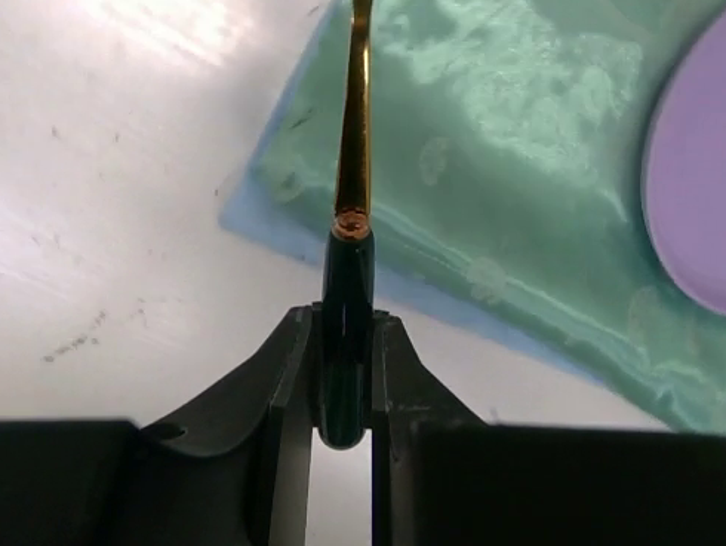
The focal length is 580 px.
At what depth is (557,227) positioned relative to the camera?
314 millimetres

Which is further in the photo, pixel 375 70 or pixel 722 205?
pixel 722 205

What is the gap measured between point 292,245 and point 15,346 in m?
0.147

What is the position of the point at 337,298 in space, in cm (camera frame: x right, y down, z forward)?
(-0.6, 0.6, 13.4)

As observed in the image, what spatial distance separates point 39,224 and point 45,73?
0.069 meters

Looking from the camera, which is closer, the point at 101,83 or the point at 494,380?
the point at 101,83

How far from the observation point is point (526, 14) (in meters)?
0.281

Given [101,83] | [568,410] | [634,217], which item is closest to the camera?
[101,83]

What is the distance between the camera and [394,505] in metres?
0.051

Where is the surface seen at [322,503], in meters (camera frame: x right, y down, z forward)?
(-0.025, 0.139, 0.354)

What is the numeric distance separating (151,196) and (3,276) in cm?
8.1

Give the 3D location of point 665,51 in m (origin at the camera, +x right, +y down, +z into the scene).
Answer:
(0.158, -0.115, 0.298)

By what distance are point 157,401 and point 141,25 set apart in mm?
188

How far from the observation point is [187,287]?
0.972ft

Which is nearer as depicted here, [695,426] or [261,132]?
[261,132]

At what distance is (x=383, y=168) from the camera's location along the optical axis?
282 mm

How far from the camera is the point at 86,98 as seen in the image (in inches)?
10.22

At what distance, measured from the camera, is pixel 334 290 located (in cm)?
13.3

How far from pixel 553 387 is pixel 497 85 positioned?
0.606ft

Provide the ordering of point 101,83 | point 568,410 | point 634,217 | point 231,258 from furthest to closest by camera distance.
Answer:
point 568,410 > point 634,217 > point 231,258 > point 101,83

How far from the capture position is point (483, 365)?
34.4 centimetres

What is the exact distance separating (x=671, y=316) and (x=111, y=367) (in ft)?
1.041

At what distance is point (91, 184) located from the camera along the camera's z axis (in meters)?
0.272
